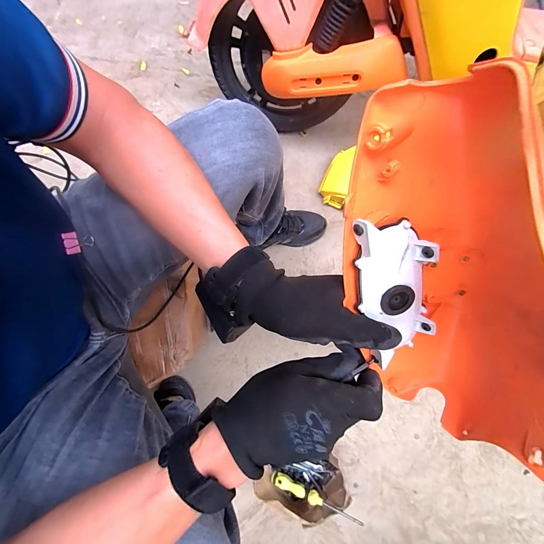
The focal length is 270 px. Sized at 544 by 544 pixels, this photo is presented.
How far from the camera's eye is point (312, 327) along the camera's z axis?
0.704 feet

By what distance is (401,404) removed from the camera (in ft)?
2.32

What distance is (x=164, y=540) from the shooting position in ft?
0.66

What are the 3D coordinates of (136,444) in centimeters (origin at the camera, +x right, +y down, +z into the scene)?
(-15.7, 19.9, 31.2)

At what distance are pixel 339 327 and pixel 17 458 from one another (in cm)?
38.0

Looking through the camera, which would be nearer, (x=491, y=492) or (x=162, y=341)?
(x=162, y=341)

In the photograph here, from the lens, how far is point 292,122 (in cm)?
79.5

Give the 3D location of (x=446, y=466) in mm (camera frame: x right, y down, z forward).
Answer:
(444, 493, 684)

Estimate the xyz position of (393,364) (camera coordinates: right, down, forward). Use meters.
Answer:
(0.135, 0.102, 0.298)

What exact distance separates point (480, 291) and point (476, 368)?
0.269 feet

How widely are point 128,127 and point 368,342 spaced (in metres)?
0.27

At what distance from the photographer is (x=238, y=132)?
281 millimetres

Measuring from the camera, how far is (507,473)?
2.256 feet

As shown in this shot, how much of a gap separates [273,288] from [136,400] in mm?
296

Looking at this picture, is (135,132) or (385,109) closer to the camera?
(385,109)

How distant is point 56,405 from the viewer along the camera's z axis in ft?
1.06

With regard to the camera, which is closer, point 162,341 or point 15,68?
point 15,68

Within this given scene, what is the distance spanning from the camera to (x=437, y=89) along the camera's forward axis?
155mm

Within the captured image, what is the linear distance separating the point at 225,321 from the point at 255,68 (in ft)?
2.27

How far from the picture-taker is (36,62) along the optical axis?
0.18 metres

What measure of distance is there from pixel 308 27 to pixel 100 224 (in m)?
0.55

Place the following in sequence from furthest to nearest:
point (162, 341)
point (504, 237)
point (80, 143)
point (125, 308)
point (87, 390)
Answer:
point (162, 341) > point (125, 308) > point (87, 390) > point (80, 143) > point (504, 237)

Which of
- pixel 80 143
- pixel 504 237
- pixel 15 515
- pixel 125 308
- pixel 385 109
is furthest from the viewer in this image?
pixel 125 308
